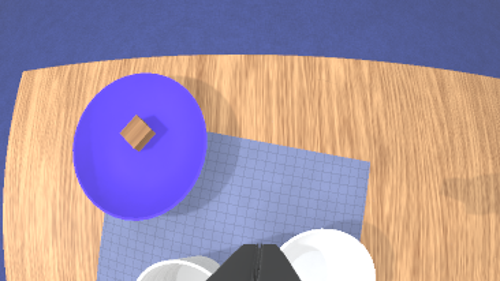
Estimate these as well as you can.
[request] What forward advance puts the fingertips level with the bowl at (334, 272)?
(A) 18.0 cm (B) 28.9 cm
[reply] (A)
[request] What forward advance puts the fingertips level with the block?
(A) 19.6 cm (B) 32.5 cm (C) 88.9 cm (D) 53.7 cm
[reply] (A)
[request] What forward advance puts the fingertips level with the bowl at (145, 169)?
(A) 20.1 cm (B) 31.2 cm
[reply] (A)
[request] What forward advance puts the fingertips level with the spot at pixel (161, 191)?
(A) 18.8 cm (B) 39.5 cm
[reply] (A)
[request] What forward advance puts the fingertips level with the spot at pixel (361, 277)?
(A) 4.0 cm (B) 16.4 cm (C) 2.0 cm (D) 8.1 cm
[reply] (B)
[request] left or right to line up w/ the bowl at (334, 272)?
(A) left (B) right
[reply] (B)
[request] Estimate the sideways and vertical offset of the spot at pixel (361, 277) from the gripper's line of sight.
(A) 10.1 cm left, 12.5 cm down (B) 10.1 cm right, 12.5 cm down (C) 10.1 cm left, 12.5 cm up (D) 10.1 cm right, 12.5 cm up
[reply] (B)
